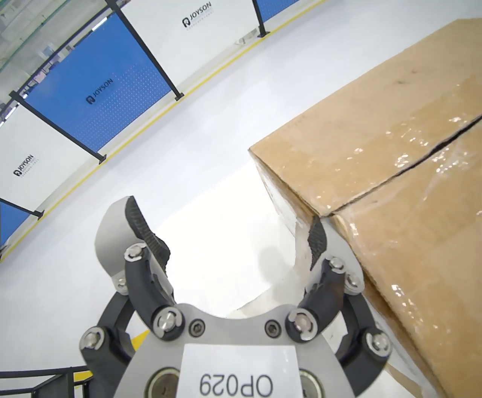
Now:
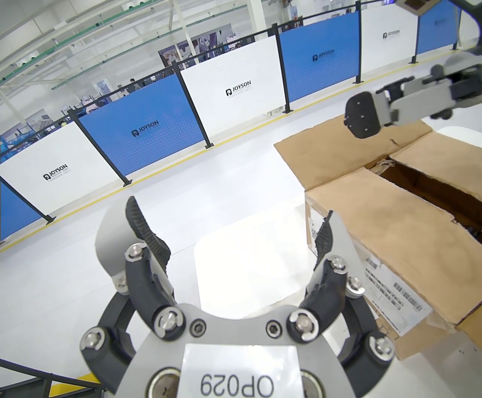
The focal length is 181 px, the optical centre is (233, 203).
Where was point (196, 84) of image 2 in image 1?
[144, 20]
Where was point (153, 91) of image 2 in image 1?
[97, 41]
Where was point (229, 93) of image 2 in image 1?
[187, 24]
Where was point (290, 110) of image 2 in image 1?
[266, 32]
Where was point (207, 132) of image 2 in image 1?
[172, 81]
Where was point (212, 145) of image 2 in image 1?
[183, 95]
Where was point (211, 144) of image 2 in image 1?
[181, 95]
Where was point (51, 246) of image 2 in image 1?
[48, 240]
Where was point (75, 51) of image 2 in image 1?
[7, 21]
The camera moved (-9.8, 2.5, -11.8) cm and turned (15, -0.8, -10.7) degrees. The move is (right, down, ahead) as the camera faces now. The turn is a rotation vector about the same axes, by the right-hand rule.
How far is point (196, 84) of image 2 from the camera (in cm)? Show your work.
Match in image 1: (144, 20)
Lens distortion: too large to triangulate
Estimated depth ≈ 239.1 cm
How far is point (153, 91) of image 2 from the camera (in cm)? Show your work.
Match in image 1: (97, 41)
Lens distortion: too large to triangulate
Estimated depth ≈ 229.0 cm
